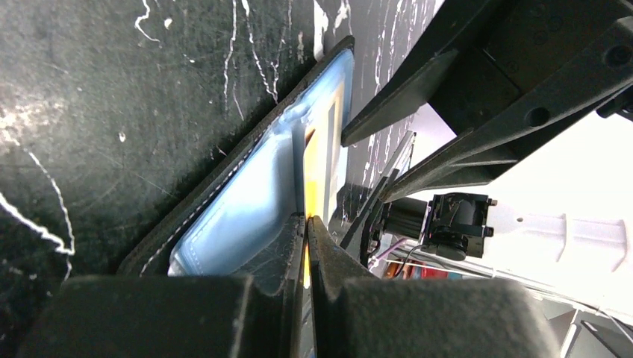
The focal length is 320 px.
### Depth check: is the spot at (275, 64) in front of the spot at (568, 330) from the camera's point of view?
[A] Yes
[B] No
A

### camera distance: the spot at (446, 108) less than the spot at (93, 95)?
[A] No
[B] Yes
A

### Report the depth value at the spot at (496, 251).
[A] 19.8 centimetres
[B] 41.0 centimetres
B

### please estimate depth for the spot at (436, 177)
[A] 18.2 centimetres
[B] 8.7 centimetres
A

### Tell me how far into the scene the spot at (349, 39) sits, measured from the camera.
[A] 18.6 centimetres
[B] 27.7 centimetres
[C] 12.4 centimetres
A

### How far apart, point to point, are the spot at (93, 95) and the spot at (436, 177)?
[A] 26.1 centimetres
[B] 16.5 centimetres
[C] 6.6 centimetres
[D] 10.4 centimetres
B

